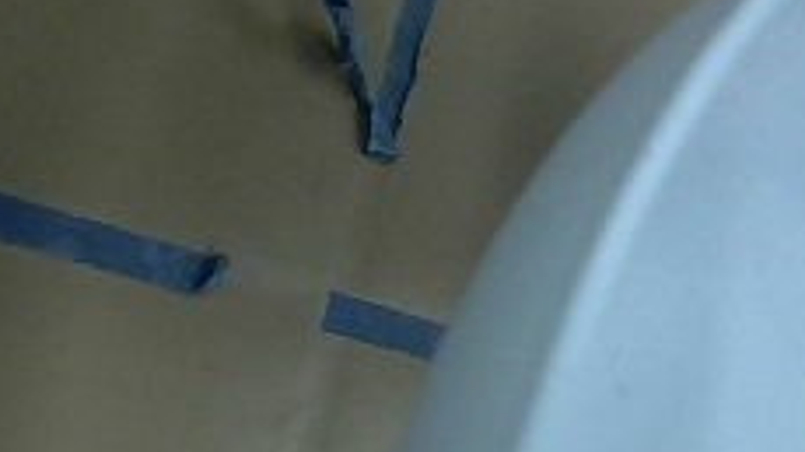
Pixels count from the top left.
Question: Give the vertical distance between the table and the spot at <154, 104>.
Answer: 0mm.

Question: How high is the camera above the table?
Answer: 310mm.

